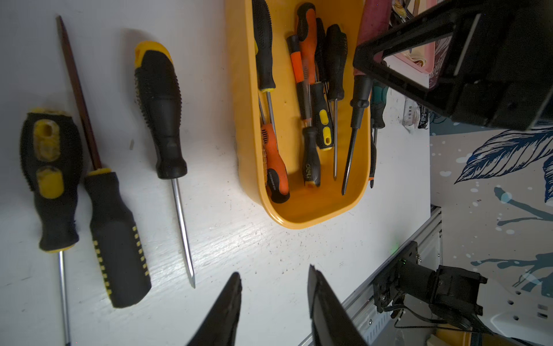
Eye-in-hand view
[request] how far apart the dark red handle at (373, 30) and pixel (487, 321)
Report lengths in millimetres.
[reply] 428 mm
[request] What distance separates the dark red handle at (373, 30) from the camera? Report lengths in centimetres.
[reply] 14.6 cm
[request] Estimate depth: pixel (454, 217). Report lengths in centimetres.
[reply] 60.2 cm
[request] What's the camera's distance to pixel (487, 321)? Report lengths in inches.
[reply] 11.6 in
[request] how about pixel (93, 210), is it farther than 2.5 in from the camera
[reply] Yes
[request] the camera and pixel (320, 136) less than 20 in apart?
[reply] Yes
